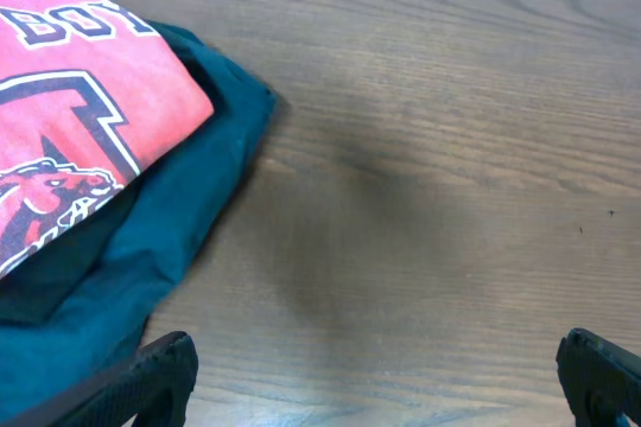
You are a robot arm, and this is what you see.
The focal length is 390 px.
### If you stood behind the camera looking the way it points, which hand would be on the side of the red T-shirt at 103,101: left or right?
left

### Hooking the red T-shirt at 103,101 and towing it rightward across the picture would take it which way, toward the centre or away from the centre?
toward the centre

